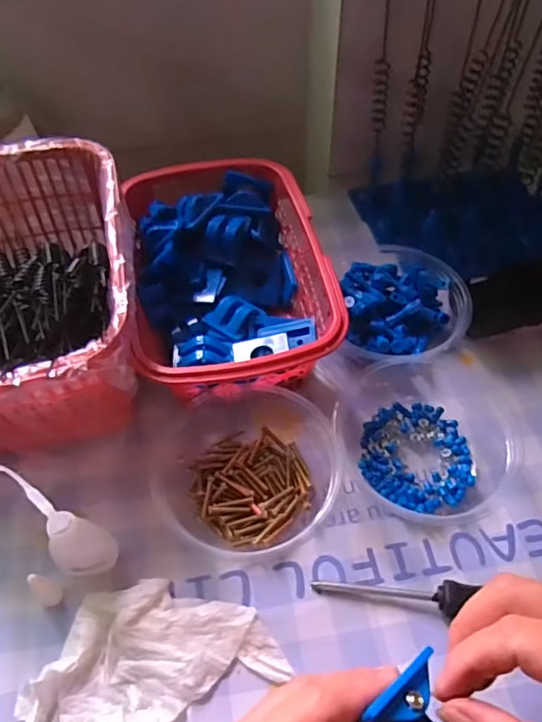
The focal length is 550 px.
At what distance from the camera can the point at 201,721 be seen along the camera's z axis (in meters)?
0.296

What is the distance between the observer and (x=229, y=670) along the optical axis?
0.307 m

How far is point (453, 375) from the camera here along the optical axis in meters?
0.423

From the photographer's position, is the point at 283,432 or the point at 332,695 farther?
the point at 283,432

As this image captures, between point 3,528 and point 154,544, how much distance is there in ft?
0.311

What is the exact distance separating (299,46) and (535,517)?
495 mm

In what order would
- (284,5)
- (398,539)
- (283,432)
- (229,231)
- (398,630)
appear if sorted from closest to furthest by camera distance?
1. (398,630)
2. (398,539)
3. (283,432)
4. (229,231)
5. (284,5)

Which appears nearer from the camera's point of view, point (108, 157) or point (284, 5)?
point (108, 157)

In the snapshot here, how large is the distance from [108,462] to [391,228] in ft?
1.049

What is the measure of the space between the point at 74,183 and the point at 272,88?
0.265 metres

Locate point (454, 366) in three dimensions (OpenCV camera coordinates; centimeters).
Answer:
(14.3, 0.5, 42.8)

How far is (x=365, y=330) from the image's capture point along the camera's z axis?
417 mm

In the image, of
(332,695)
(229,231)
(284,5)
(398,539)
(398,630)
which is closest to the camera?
(332,695)

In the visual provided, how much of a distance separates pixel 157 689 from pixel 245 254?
0.316m

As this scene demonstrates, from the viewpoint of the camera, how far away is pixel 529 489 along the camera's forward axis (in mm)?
365

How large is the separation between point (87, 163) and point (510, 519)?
0.399 m

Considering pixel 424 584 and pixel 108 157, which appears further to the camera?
pixel 108 157

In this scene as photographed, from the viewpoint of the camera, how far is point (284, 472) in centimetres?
37.1

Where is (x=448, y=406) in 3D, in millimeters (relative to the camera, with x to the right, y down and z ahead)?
(131, 34, 405)

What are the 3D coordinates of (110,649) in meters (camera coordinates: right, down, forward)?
(-0.091, 0.164, 0.311)

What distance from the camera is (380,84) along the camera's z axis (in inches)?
17.98

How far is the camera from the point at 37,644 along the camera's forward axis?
0.316 m

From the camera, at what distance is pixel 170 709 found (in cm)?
29.5
